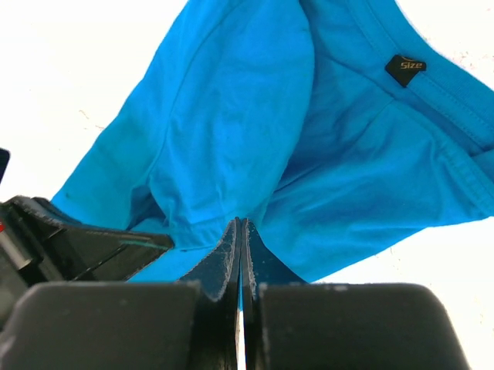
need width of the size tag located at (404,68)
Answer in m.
0.016 m
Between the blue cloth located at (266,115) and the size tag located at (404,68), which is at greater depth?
the blue cloth
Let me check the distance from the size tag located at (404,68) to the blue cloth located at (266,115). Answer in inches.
3.5 in
